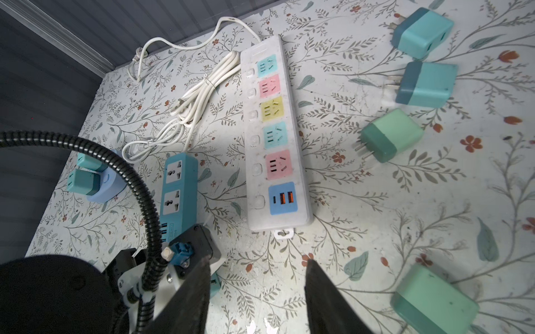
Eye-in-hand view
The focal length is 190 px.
Along the camera's axes (x right, y up, z backward), how many centimeters is the teal charger plug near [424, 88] from the gripper's fingertips in x, in y, and in z? Make each value positive if it lies on that axis's positive side of the fingertips.
(18.4, 12.7, -11.1)
